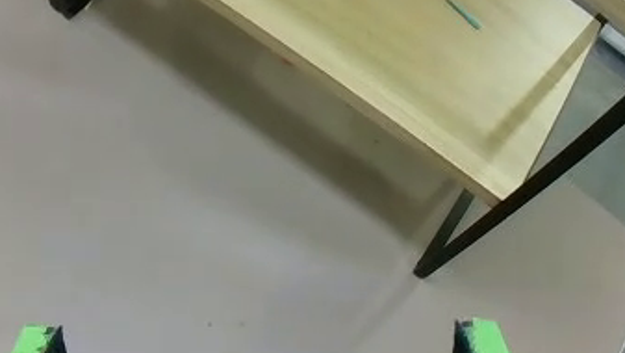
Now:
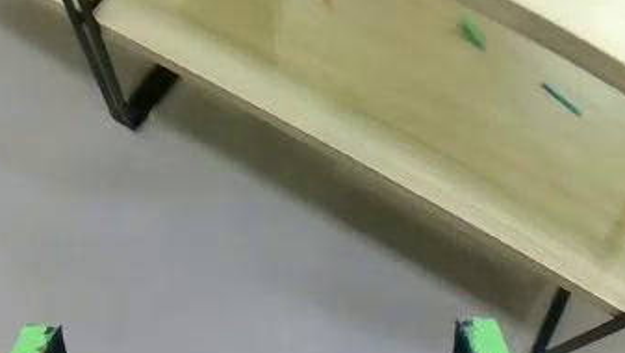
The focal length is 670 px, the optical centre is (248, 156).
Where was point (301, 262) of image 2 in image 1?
[208, 154]
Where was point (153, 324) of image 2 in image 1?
[61, 192]
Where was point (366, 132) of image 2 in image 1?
[279, 11]
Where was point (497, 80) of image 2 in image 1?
out of view
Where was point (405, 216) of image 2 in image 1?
[312, 126]
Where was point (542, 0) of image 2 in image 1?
out of view
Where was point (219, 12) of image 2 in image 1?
out of view
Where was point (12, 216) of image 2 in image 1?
out of view
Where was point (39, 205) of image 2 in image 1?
out of view
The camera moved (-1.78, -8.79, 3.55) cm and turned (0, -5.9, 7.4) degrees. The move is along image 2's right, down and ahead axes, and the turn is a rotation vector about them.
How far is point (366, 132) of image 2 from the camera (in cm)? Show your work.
In image 1: (279, 11)
Lens distortion: small
Without the rotation = (279, 11) rotated by (0, 5.9, -7.4) degrees = (329, 2)
Disparity in y = 2 − 132 = -130 px
Pixels from centre = 2 − 156 = -154 px
Depth = (focal length × move down − pixels from centre × move ahead) ÷ disparity = (670 × (-8.79) − (-154) × 3.55) ÷ (-130) = (-5889.3 − (-546.7)) ÷ (-130) = -5342.6 ÷ (-130) = 41.1 cm
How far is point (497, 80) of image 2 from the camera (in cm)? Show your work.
In image 1: out of view, so can't triangulate
Depth ≈ 41.7 cm
